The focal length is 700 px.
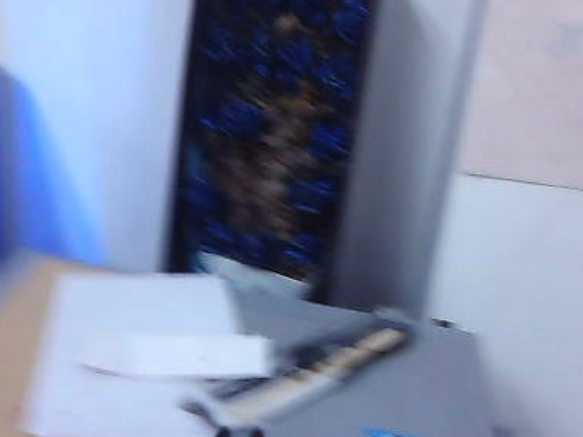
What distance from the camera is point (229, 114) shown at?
0.84 metres

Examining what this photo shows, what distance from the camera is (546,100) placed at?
69.3 cm

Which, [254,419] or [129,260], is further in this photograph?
[129,260]

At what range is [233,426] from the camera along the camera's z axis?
502 mm

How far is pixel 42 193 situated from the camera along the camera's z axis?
1.06 metres

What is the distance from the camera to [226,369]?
0.55m

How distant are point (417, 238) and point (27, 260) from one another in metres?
0.51

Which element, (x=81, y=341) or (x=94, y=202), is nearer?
(x=81, y=341)

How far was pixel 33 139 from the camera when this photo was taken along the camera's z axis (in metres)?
1.03

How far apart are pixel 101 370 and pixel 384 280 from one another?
53.3cm

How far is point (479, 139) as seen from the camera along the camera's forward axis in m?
0.72

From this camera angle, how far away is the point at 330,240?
2.741ft

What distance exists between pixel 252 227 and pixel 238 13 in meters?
0.26

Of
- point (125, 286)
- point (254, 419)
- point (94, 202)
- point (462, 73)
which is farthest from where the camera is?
point (94, 202)

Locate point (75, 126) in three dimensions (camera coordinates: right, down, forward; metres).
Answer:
(-0.308, -0.131, 1.008)

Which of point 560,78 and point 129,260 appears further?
point 129,260

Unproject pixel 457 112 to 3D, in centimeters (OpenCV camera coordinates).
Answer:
(18.7, -11.9, 78.4)

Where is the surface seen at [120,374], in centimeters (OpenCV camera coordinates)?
(-12.8, 11.5, 54.3)

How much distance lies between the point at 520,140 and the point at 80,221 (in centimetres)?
65.7

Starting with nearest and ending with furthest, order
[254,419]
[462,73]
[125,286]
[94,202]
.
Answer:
[254,419] → [125,286] → [462,73] → [94,202]

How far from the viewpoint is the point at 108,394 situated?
523mm

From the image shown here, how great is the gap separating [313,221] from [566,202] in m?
0.28

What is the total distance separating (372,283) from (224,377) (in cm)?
49.0
